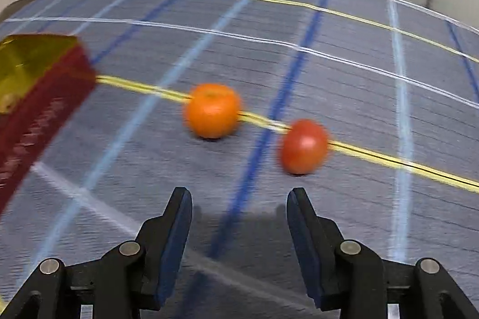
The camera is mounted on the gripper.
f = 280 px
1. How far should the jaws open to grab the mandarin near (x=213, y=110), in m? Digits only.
0.038
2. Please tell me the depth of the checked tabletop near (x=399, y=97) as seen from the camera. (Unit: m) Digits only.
0.216
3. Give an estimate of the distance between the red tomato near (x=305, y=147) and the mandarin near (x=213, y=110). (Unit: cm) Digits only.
6.1
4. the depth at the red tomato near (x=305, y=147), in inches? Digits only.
6.2
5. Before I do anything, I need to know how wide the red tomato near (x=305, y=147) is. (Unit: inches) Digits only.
1.1
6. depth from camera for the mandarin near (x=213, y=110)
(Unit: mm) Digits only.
176
